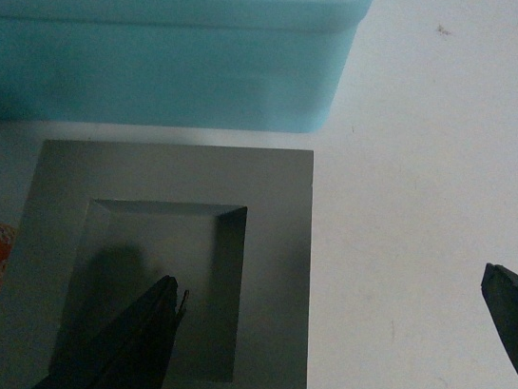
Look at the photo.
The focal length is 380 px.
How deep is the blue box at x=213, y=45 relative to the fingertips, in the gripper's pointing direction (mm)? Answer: 70 mm
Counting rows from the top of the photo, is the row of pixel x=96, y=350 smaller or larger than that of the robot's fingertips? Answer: larger
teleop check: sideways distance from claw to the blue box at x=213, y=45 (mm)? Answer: left: 34 mm
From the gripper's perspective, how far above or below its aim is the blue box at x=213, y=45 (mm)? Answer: up: 48 mm
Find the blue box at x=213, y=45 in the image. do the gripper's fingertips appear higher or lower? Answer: lower
